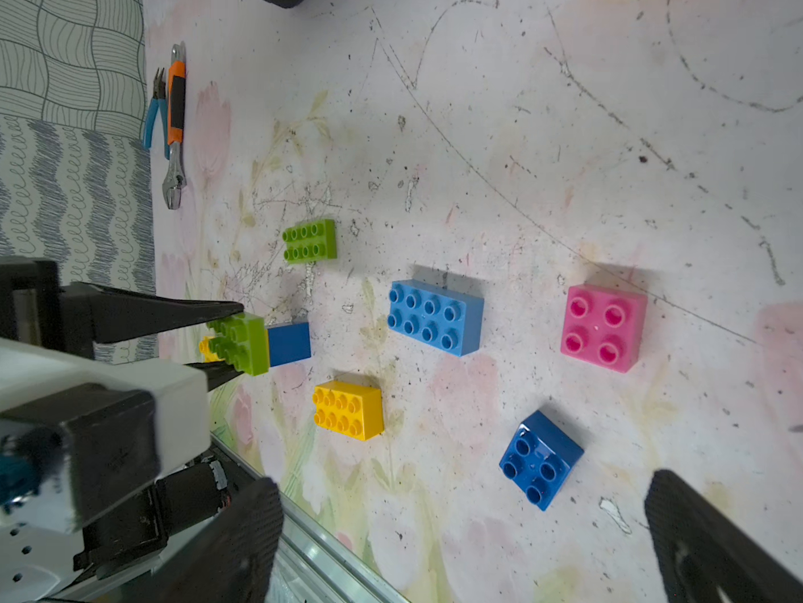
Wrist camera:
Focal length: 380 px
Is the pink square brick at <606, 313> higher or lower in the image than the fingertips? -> higher
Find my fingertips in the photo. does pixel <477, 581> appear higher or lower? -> lower
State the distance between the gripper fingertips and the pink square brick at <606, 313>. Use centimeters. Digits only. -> 10.7
